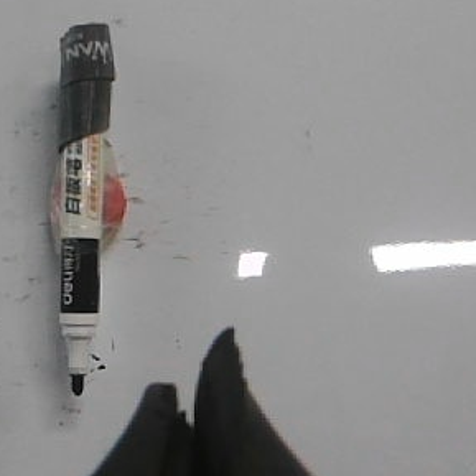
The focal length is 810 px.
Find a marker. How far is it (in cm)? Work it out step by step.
Pixel: (81, 200)
Edge pixels: (77, 394), (89, 24)
Size in the image = √((89 − 77)² + (394 − 24)²) = 370 px
True size ≈ 13.8 cm
Depth = focal length × true size ÷ size in the image = 810 × 13.8 ÷ 370 = 30.2 cm
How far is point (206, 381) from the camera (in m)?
0.113
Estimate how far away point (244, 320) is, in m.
0.317
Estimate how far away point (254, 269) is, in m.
0.321
